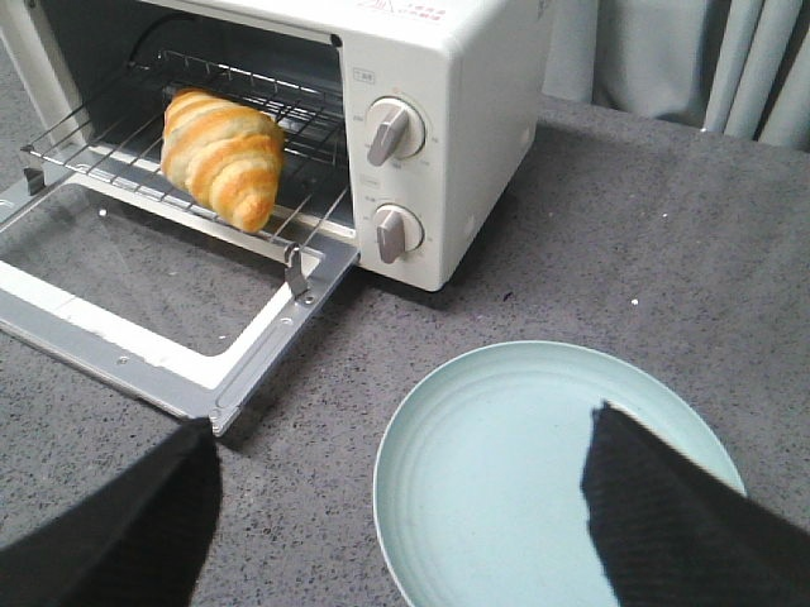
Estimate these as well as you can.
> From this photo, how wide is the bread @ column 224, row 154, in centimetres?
8.2 cm.
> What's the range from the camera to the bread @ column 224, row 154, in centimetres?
39.6 cm.
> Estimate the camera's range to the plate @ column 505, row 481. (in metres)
0.359 m.
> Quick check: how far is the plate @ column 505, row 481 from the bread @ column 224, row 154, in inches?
10.4 in.
